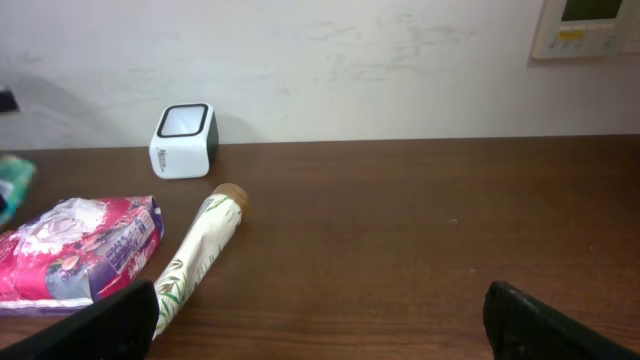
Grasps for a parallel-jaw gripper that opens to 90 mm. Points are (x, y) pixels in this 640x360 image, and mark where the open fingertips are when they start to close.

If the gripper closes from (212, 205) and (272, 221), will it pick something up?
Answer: No

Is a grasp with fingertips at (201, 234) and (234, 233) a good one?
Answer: No

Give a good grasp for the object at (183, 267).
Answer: [[174, 245], [243, 257]]

